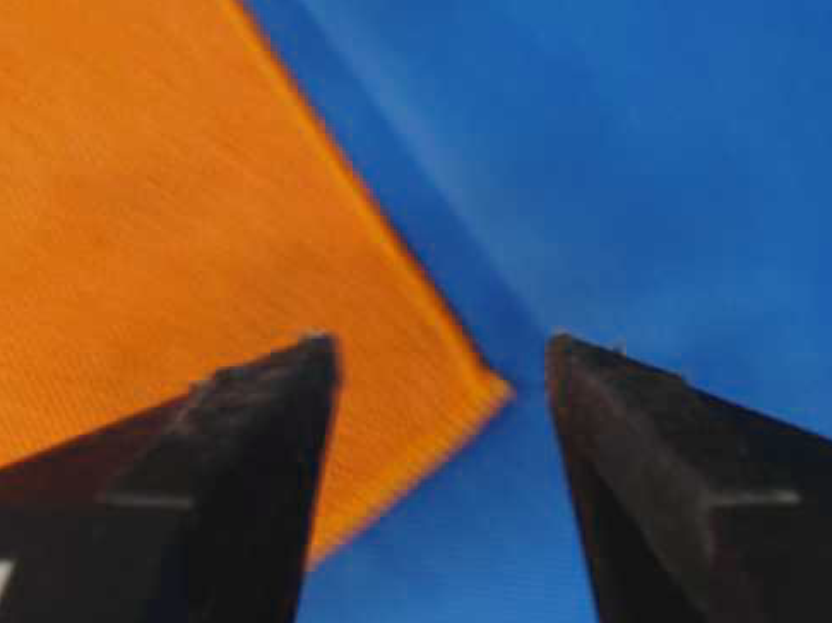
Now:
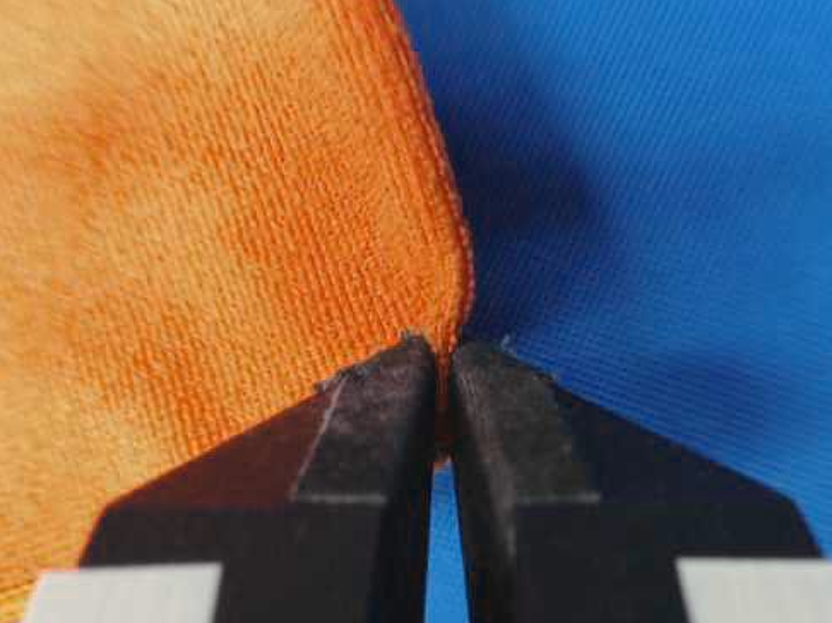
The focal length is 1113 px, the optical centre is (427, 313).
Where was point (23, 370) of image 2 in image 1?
out of view
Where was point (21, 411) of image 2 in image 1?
out of view
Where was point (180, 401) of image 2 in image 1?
out of view
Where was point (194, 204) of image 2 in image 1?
out of view
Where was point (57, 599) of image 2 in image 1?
out of view
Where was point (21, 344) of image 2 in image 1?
out of view
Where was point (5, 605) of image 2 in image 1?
out of view
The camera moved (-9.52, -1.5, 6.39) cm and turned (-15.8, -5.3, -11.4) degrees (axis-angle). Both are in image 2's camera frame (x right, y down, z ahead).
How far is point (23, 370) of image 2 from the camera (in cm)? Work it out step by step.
In image 1: out of view, so can't triangulate
Depth ≈ 18.5 cm
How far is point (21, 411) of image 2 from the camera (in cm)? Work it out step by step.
In image 1: out of view, so can't triangulate
Depth ≈ 18.5 cm
